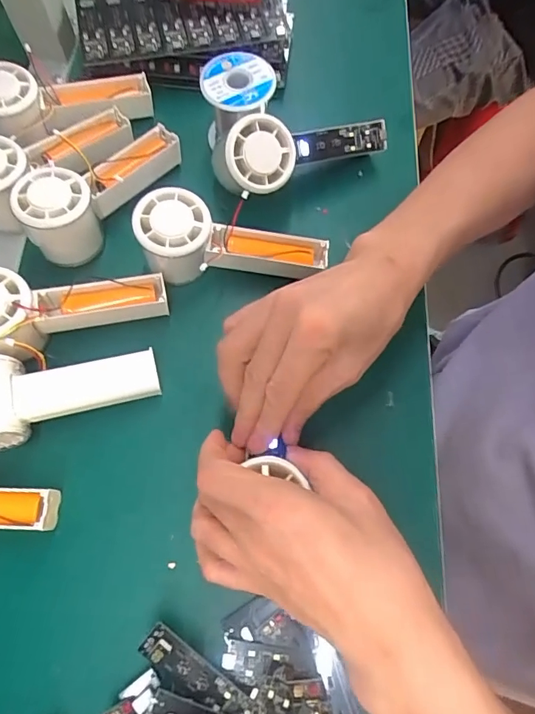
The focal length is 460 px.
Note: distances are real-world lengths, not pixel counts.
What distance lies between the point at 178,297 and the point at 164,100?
0.224m

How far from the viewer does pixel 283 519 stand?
225 millimetres

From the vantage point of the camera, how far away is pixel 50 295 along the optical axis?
35.3cm

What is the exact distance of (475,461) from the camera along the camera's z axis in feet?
1.223

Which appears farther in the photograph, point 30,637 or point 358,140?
point 358,140

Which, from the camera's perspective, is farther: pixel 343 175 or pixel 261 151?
pixel 343 175

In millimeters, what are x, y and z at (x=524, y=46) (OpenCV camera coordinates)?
(426, -515, 769)

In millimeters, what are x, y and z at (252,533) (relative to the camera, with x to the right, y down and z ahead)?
(-8, 89, 235)

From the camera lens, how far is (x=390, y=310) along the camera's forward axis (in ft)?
0.939

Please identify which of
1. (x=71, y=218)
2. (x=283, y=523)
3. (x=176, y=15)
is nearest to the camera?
(x=283, y=523)

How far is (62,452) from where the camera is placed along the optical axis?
1.163ft

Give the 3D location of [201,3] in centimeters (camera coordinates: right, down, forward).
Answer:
(-6.5, -35.0, 45.8)

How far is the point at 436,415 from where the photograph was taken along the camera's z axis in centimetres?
42.5

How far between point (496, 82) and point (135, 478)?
87.0 centimetres

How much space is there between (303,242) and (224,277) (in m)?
0.071

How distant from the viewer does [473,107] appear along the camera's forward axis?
82.8 cm

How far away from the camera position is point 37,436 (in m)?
0.352

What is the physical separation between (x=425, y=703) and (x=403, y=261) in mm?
235

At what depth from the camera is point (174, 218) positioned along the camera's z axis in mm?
343

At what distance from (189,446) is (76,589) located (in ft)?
0.416

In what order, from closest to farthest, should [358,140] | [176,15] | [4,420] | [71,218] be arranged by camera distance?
[4,420] < [71,218] < [358,140] < [176,15]

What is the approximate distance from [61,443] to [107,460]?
0.037m

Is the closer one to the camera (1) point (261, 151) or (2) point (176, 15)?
(1) point (261, 151)
